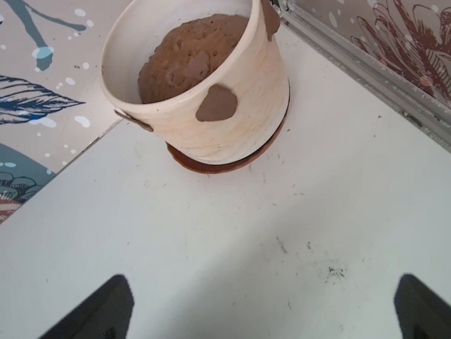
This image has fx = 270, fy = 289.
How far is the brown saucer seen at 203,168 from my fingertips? About 306mm from the brown saucer seen at 203,168.
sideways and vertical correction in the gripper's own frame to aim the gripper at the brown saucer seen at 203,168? It's 87mm to the left and 127mm down in the gripper's frame.
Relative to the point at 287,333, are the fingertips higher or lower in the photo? In the photo, the fingertips appear higher than the point at 287,333.
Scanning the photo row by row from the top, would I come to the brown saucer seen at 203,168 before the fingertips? Yes.
